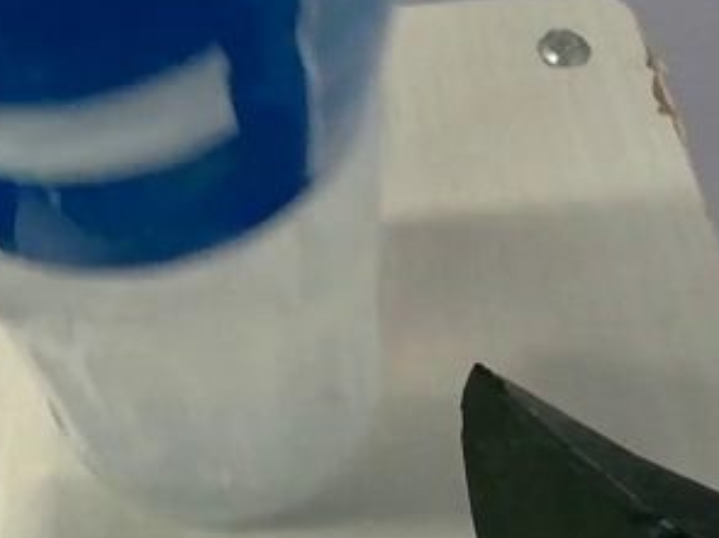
> the depth at pixel (573, 205)? In inches, please. Round it.
8 in
> From the camera, how far is pixel (371, 456)? In inches, please. Round it.
7 in
> Depth reading at pixel (132, 419)? In inches, please. Round it.
5 in
> Camera-to-pixel (13, 507) range? In inches, please. Round it.
7 in
> From the camera, how far is pixel (174, 8)? In inches, please. Round it.
3 in
> How far is pixel (103, 54) to pixel (371, 456)? In inches, please. Round it.
5 in
